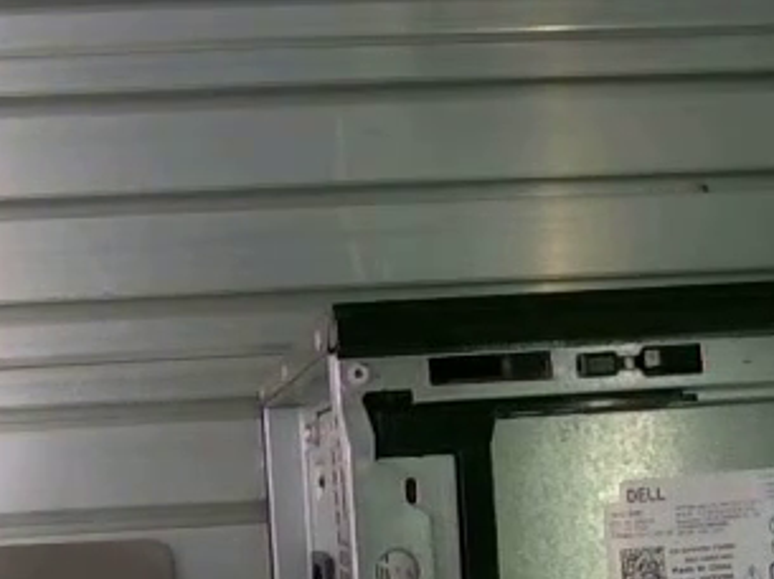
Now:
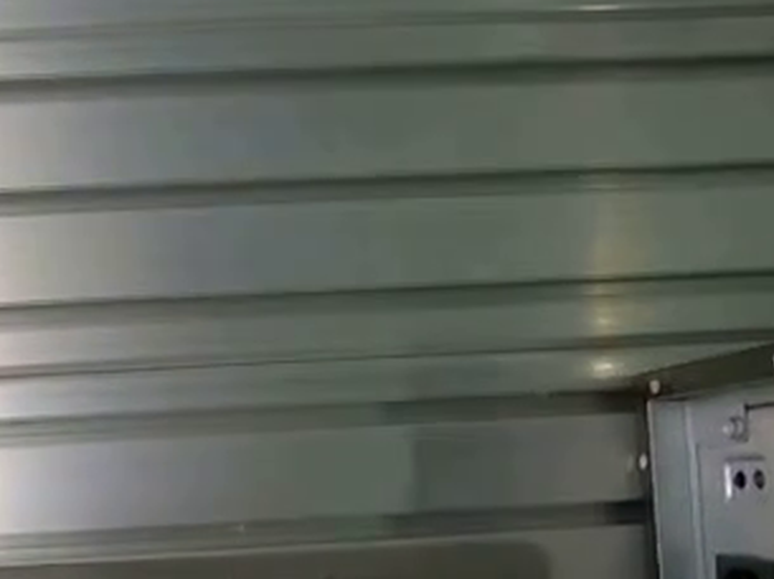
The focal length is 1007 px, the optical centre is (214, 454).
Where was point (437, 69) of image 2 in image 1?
[79, 99]
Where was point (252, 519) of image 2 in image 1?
out of view
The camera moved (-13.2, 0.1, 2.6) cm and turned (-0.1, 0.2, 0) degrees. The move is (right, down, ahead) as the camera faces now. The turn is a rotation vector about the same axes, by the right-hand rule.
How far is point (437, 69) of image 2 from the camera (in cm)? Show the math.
In image 1: (79, 99)
Lens distortion: small
Corrected for the turn = (79, 99) rotated by (0.1, -0.2, 0) degrees = (75, 97)
Disparity in x = 75 - 437 = -362 px
Pixels from centre = 75 - 214 = -139 px
Depth = (focal length * move right - pixels from centre * move ahead) / disparity = (1007 * (-13.2) - (-139) * 2.6) / (-362) = (-13292.4 - (-361.4)) / (-362) = -12931 / (-362) = 35.7 cm
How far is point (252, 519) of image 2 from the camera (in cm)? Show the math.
In image 1: out of view, so can't triangulate
Depth ~ 34.7 cm
